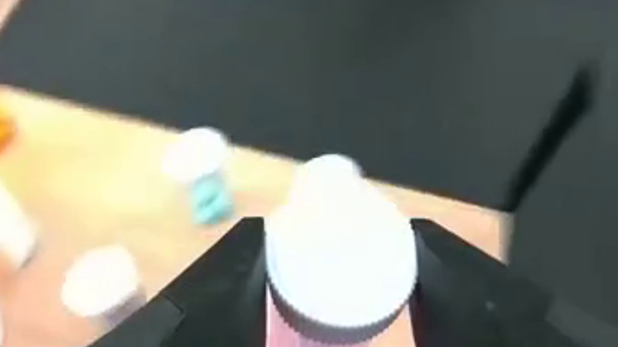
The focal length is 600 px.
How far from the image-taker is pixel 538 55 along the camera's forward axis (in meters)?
0.444

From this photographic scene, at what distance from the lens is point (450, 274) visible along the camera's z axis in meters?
0.084

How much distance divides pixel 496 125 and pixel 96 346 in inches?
15.10

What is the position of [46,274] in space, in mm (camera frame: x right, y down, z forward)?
(-136, 52, 303)

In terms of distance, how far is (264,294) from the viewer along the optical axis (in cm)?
9.5

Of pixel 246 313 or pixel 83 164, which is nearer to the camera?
pixel 246 313

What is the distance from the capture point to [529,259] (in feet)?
1.181

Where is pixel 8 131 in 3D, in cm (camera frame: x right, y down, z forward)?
(-18.2, -2.5, 34.8)

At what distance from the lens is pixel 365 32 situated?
1.493ft

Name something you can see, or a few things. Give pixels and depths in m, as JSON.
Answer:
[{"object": "pink white-capped bottle", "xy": [332, 287], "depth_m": 0.085}]

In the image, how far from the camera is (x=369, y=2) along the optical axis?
1.541ft

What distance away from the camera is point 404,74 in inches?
17.08

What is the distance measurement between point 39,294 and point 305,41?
0.259m

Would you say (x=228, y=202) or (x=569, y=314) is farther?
(x=228, y=202)

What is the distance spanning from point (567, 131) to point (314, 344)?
1.195ft

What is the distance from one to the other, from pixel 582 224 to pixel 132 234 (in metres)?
0.267

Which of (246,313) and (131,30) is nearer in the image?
(246,313)

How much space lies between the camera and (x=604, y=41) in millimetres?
451
